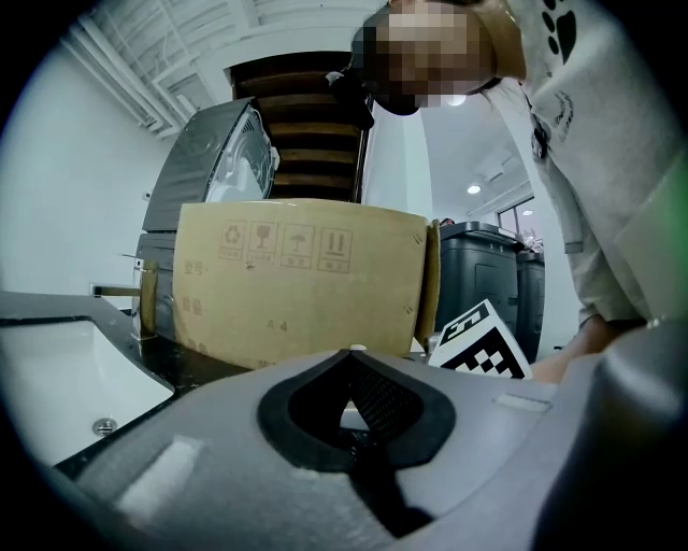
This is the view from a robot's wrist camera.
**Is the spot at (x=428, y=293) nearer than 60 cm to the camera or not? (yes/no)**
yes

**Is the spot at (x=259, y=234) less than 20 cm from the camera? (yes/no)**
no

**What is the depth value of the spot at (x=447, y=202)? Report lengths in cm. Digits only.**
566.8

**Identify whichever of the spot at (x=285, y=165) and the spot at (x=285, y=222) lies farther from the camera.**
spot at (x=285, y=165)

**What's the range from the camera to the spot at (x=241, y=161)? Report lengths in cm. Digits only.**
65.8

